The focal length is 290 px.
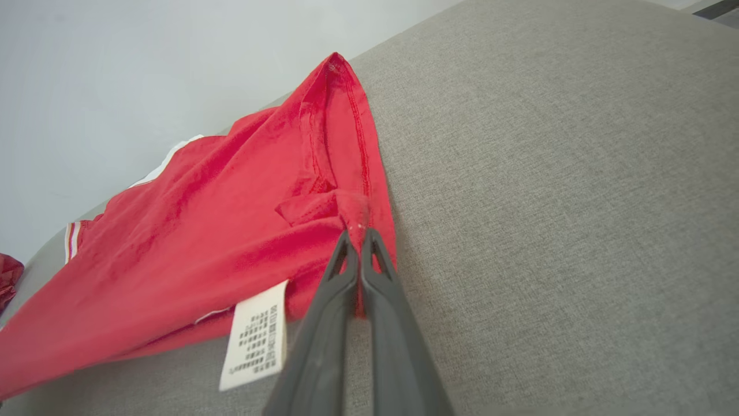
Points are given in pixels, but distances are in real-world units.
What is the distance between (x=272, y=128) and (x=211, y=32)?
376 mm

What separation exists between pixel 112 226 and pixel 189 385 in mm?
223

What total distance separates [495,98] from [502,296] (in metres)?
0.15

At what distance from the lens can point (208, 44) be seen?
506 millimetres

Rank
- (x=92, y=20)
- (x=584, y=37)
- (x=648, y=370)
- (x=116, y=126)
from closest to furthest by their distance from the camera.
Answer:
(x=648, y=370) < (x=584, y=37) < (x=92, y=20) < (x=116, y=126)

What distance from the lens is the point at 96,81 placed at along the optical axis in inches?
20.16

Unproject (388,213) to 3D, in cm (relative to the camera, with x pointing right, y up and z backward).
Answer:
(1.1, 1.1, -17.8)

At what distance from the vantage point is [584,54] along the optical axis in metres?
0.21

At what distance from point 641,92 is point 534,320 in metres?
0.17

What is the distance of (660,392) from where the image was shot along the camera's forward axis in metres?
0.10

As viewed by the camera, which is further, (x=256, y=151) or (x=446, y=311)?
(x=256, y=151)

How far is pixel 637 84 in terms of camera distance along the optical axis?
0.571ft

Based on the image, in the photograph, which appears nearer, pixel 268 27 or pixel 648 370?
pixel 648 370

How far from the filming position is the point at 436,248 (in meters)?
0.16

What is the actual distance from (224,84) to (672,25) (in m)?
0.65

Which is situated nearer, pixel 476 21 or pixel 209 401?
pixel 209 401

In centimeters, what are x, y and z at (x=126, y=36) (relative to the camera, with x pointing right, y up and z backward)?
(-43.2, 34.3, -47.3)

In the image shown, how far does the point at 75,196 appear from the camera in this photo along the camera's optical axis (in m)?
0.67

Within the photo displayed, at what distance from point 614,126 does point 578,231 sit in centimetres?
7.9

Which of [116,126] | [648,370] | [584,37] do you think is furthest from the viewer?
[116,126]

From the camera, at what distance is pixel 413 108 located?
243 mm

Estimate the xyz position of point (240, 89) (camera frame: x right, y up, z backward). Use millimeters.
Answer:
(-265, 287, -567)

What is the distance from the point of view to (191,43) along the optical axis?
1.638ft
